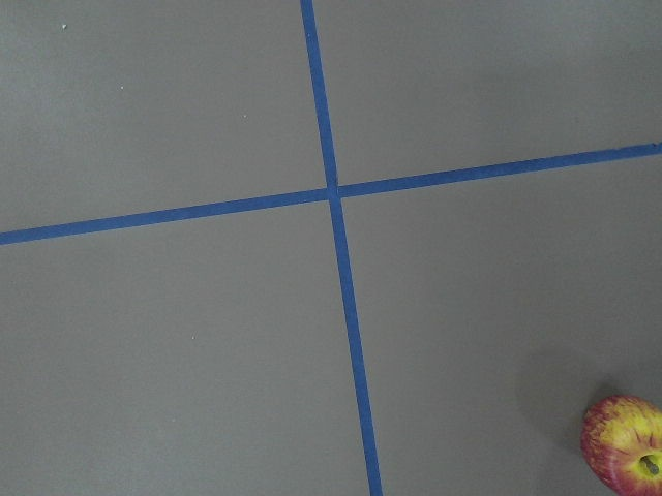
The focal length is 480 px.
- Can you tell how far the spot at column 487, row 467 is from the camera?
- Maybe 38.6 cm.
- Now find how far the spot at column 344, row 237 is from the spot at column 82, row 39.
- About 26.3 cm apart.
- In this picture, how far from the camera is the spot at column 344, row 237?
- Somewhere near 38.5 cm.
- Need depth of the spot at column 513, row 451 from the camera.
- 38.6 cm, roughly.
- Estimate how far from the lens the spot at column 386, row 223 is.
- It's about 38.5 cm away.
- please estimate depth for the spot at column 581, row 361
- 38.5 cm, roughly.
